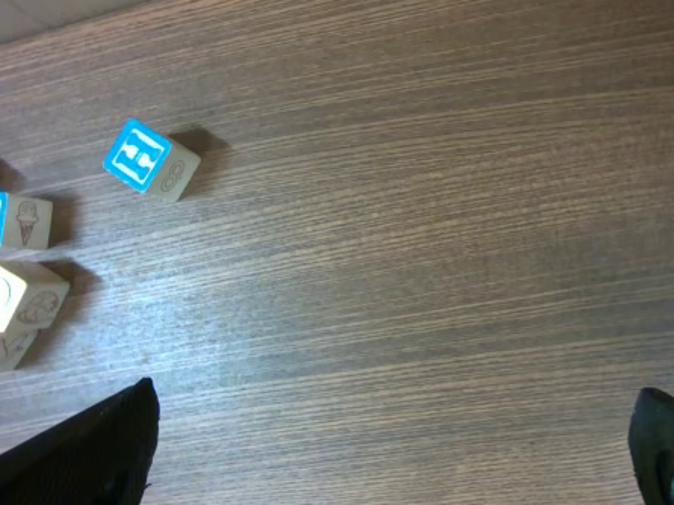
> If the photo is trimmed a little at a time from the top, which of the cream cube at pixel column 17, row 292 or the blue-faced cube at pixel column 151, row 164 gets cut off first?
the blue-faced cube
> Which is nearer to bumping into the bottom border of the picture: the cream cube at pixel column 17, row 292 or the blue-faced cube at pixel column 151, row 164?
the cream cube
> To stop the blue-faced cube at pixel column 151, row 164 from being pushed sideways into the cream cube at pixel column 17, row 292, which side of the blue-faced cube at pixel column 151, row 164 should a stopper go on, left or right, as the camera sees it?
left
> Between the claim that the blue-faced cube at pixel column 151, row 164 is further left than the cream cube at pixel column 17, row 292 and the claim that the cream cube at pixel column 17, row 292 is further left than the blue-faced cube at pixel column 151, row 164, which is mistaken, the first claim or the second claim?
the first claim
